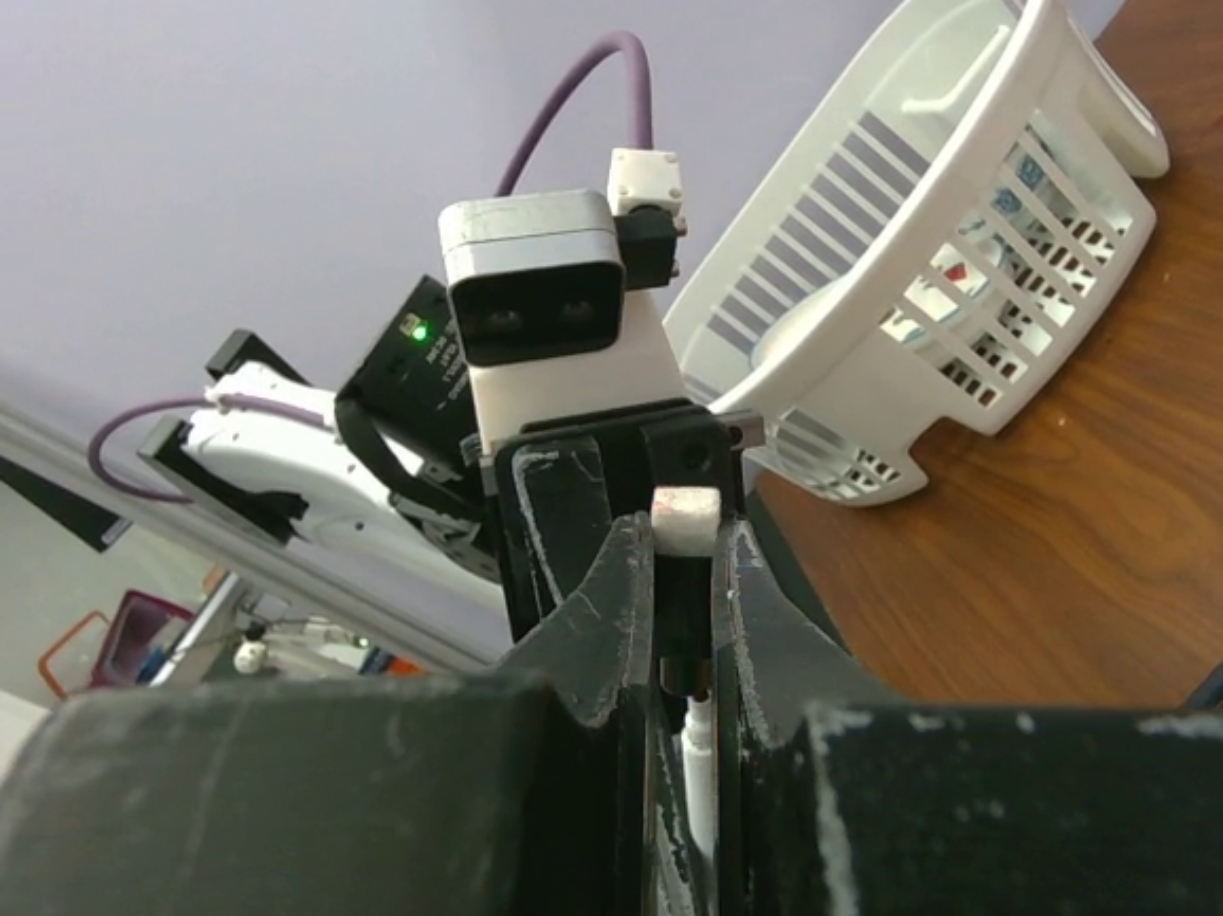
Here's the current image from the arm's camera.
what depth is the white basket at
approx. 44.7 cm
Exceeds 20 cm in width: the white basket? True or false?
true
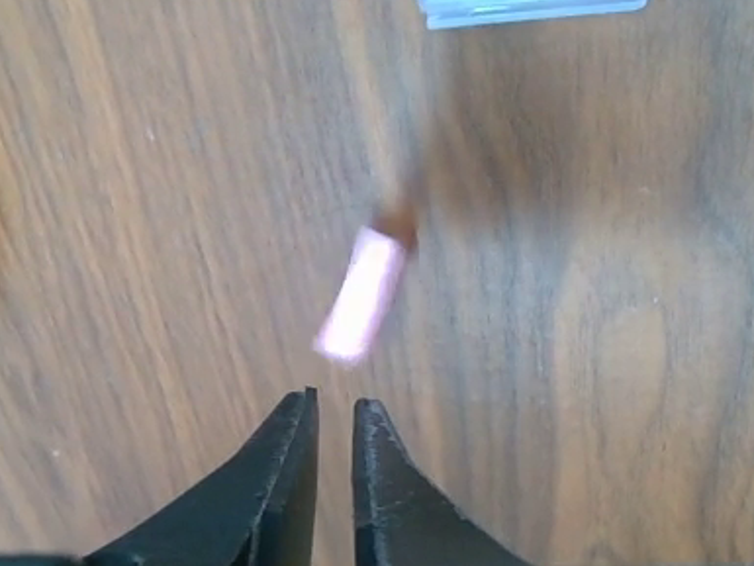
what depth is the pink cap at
approx. 19.8 cm
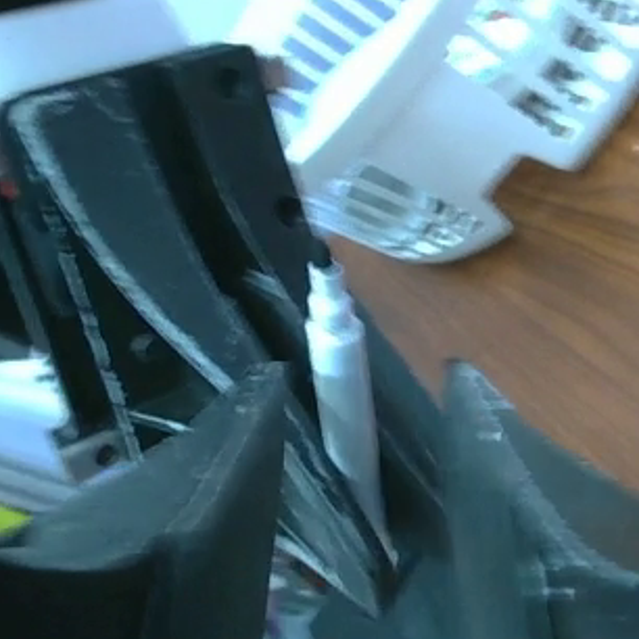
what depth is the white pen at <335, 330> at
approx. 13.8 cm
